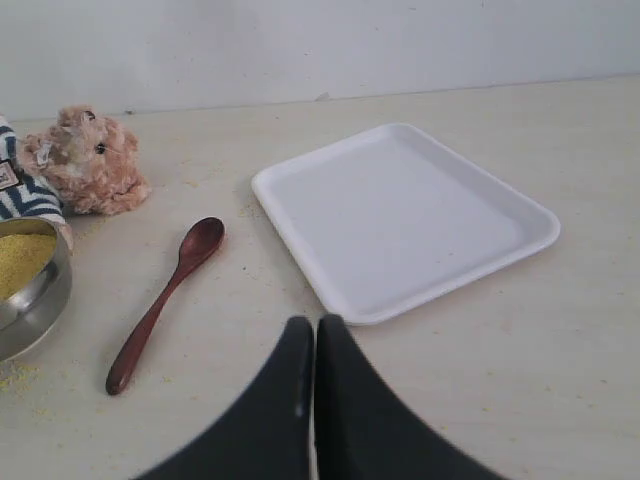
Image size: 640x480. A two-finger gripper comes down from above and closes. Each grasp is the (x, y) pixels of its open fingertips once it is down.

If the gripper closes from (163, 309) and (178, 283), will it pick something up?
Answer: No

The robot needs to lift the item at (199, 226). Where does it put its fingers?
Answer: [[155, 294], [187, 297]]

